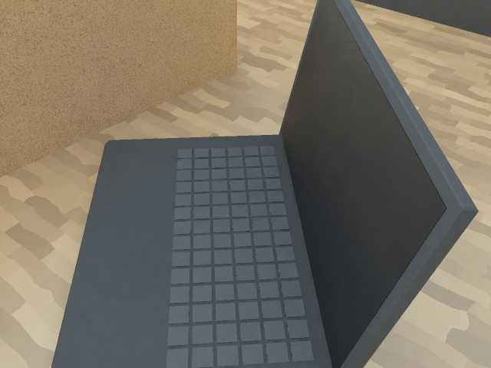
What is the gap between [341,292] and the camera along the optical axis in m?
0.337

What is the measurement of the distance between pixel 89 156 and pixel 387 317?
1.312ft

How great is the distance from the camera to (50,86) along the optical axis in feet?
1.657

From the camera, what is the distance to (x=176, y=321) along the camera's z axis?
1.231ft

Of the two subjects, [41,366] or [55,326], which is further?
[55,326]

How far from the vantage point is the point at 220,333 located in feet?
1.208

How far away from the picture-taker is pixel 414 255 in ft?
0.807

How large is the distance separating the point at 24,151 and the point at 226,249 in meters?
0.266

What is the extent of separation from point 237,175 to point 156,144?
0.361ft

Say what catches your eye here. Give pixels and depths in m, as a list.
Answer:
- laptop (268, 228): 0.451 m

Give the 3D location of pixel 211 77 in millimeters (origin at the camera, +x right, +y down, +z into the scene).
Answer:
(-49, -153, 673)

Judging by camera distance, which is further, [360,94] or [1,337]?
[1,337]

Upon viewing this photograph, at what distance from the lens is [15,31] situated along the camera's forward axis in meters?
0.452

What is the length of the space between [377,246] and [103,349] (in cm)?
22.1

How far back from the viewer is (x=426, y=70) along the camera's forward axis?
71.0cm

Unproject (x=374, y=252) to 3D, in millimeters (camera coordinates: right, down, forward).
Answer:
(80, 43, 292)

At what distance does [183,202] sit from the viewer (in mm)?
475

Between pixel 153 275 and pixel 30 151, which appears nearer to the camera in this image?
pixel 153 275
